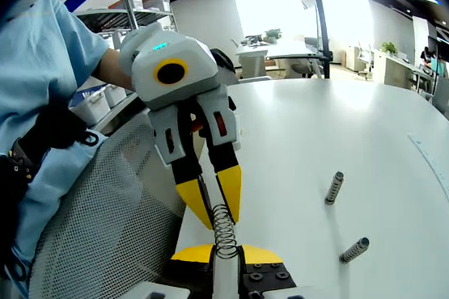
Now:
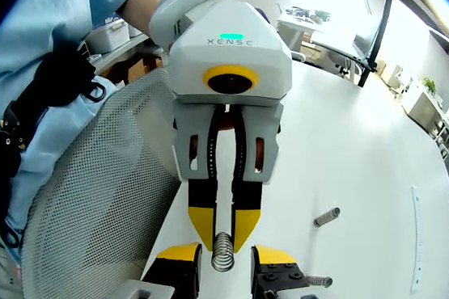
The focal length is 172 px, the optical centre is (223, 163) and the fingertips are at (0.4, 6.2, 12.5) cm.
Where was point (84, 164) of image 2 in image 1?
[88, 202]
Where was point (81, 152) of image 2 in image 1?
[84, 191]
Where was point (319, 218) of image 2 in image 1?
[328, 194]
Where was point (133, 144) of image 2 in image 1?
[133, 186]
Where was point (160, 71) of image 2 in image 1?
[142, 115]
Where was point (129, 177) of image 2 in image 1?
[134, 216]
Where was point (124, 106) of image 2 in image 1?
[117, 149]
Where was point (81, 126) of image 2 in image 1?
[81, 166]
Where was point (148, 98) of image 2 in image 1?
[137, 140]
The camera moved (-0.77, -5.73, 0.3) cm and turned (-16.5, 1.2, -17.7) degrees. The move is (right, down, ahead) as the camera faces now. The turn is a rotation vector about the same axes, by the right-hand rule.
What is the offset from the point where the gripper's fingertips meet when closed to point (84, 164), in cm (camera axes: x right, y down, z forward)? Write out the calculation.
Match in image 1: (88, 202)
Lens distortion: large, but it mostly cancels out here
Corrected for the turn = (88, 202) rotated by (16.5, -1.2, 17.7) degrees = (83, 108)
Disparity in y = 108 - 164 = -56 px
Pixels from centre = 108 - 163 = -55 px
Depth = (focal length * move down - pixels from centre * move ahead) / disparity = (172 * (-5.73) - (-55) * 0.3) / (-56) = (-985.56 - (-16.5)) / (-56) = -969.06 / (-56) = 17.3 cm
Right of the camera: about -18.3 cm
Down from the camera: about 0.2 cm
Offset = (right, down, depth) - fingertips = (-18.3, 0.2, 17.3) - (0.4, 6.2, 12.5) = (-18.7, -6.0, 4.8) cm
Is that point where the fingertips would close? no
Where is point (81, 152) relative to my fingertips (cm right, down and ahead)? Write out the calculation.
Match in image 1: (84, 191)
Lens distortion: large, but it mostly cancels out here
Corrected for the turn = (84, 191) rotated by (16.5, -1.2, 17.7) degrees = (79, 95)
Disparity in y = 95 - 152 = -57 px
Pixels from centre = 95 - 163 = -68 px
Depth = (focal length * move down - pixels from centre * move ahead) / disparity = (172 * (-5.73) - (-68) * 0.3) / (-57) = (-985.56 - (-20.4)) / (-57) = -965.16 / (-57) = 16.9 cm
Right of the camera: about -18.7 cm
Down from the camera: about -1.4 cm
Offset = (right, down, depth) - fingertips = (-18.7, -1.4, 16.9) - (0.4, 6.2, 12.5) = (-19.1, -7.6, 4.4) cm
Is that point where the fingertips would close? no
